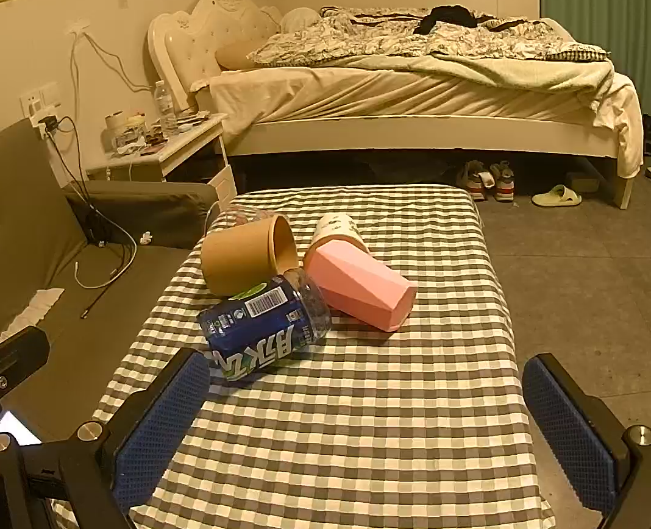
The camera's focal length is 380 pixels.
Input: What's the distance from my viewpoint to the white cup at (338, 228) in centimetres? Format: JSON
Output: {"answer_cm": 39.6}
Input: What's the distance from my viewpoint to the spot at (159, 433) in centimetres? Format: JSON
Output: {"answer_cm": 8.4}
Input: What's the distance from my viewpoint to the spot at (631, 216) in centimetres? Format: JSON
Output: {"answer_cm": 125.9}
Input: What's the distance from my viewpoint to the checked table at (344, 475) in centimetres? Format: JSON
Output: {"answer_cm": 24.7}
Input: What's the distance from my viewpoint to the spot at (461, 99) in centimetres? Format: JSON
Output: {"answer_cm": 126.5}
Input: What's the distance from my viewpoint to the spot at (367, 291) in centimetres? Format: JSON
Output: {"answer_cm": 33.5}
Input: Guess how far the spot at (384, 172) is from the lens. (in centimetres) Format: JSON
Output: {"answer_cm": 176.3}
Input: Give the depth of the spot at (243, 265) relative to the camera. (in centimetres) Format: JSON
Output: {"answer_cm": 37.2}
